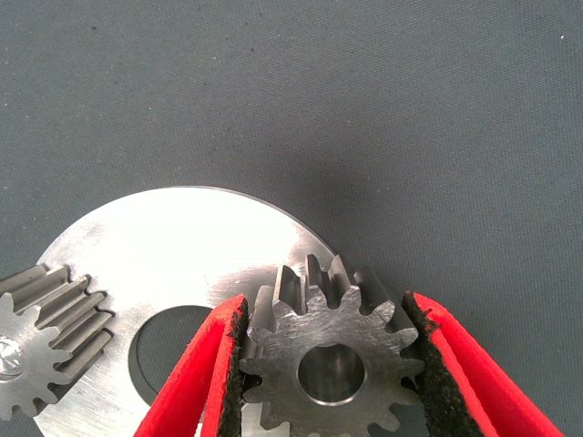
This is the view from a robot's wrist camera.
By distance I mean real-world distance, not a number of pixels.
pixel (x=466, y=162) to pixel (x=67, y=347) straight line: 149 millimetres
pixel (x=434, y=411) to pixel (x=516, y=127) straight line: 106 millimetres
pixel (x=442, y=258) to pixel (x=127, y=77) straight line: 134 millimetres
pixel (x=434, y=411) observed depth: 73 millimetres
